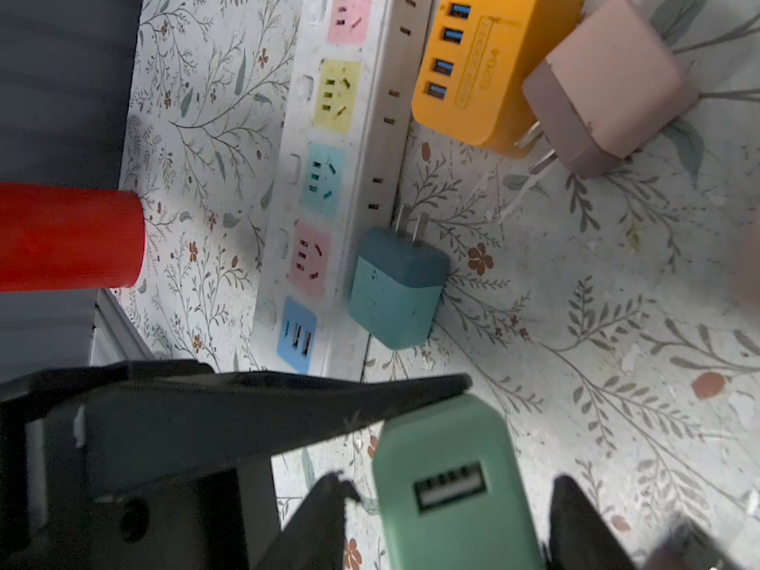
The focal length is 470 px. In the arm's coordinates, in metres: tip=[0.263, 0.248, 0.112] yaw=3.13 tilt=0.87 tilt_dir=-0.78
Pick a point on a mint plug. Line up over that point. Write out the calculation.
Mint plug: pixel (465, 550)
Spot straight below the gripper: (452, 504)
Error right in the image ≈ 0.012 m
Error up in the image ≈ -0.001 m
Image right, in the arm's axes = (cos(yaw), sin(yaw)) = (cos(3.13), sin(3.13)) = (-1.000, 0.012)
Image up, in the arm's axes = (-sin(yaw), cos(yaw)) = (-0.012, -1.000)
Move = error right · image right + error up · image up = 0.012 · (-1.000, 0.012) + (-0.001) · (-0.012, -1.000) = (-0.012, 0.001) m
New position = tip + move = (0.263, 0.248) + (-0.012, 0.001) = (0.251, 0.249) m
Length of the move = √((-0.012)² + 0.001²) = 0.012 m
Already lined up (within 0.02 m)? 0.012 < 0.02, so yes
